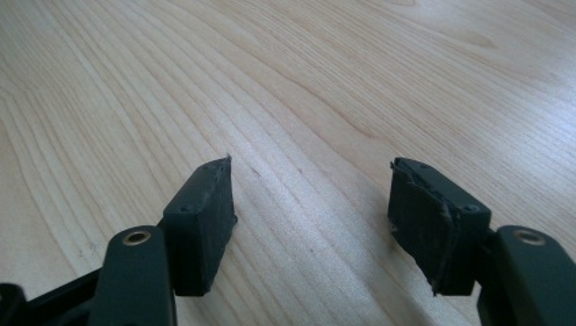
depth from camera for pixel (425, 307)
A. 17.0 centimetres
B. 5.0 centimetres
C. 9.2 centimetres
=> C
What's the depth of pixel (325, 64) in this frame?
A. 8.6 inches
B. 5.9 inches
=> B
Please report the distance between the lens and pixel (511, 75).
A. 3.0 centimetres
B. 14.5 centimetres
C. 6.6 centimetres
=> B
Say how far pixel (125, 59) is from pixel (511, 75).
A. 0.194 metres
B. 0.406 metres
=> A
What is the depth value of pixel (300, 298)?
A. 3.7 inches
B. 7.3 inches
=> A
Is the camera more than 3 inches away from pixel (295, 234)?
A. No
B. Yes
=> B
